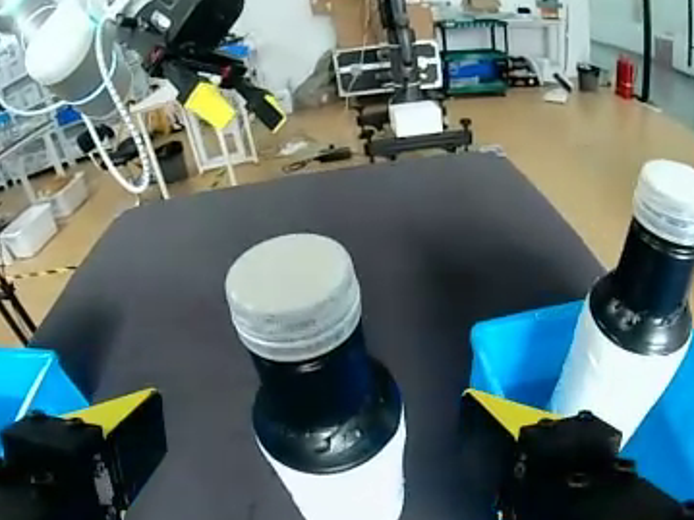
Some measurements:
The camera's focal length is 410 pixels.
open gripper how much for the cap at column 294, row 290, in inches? Somewhere near 1.5 inches.
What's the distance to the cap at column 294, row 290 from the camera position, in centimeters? Looks like 11.4 centimeters.
